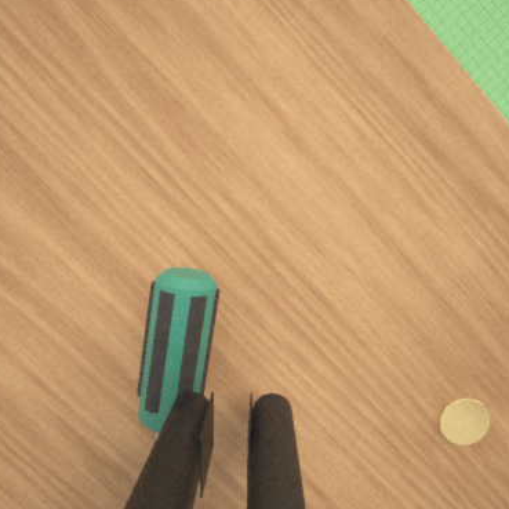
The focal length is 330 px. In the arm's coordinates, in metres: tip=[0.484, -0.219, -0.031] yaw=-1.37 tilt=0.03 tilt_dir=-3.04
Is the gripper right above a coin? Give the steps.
Coin: at (464, 420)
Going straight down, the gripper lands at: (237, 382)
Error right in the picture ≈ 0.092 m
Error up in the picture ≈ -0.013 m
Picture right, in the arm's axes = (cos(yaw), sin(yaw)) = (cos(-1.37), sin(-1.37)) = (0.199, -0.980)
Picture up, in the arm's axes = (-sin(yaw), cos(yaw)) = (0.980, 0.199)
Move = error right × picture right + error up × picture up = 0.092 × (0.199, -0.980) + (-0.013) × (0.980, 0.199) = (0.006, -0.093) m
Goal = tip + move = (0.484, -0.219) + (0.006, -0.093) = (0.490, -0.312) m
Distance to move = √(0.006² + (-0.093)²) = 0.093 m
Lined up (within 0.02 m)? 0.093 ≥ 0.02, so no
